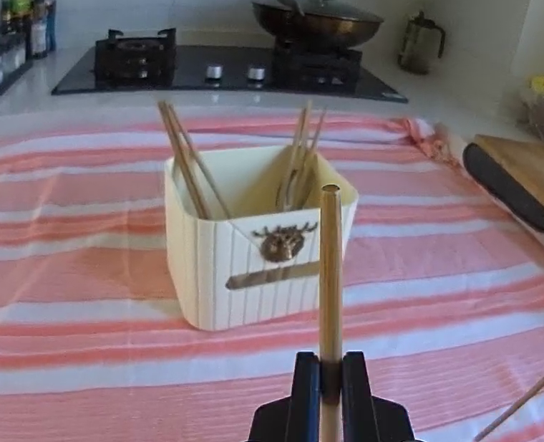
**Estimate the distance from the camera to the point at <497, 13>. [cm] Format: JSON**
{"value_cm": 93.0}

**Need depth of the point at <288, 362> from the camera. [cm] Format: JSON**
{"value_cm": 37.9}

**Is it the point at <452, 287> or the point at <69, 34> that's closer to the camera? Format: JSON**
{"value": "point at <452, 287>"}

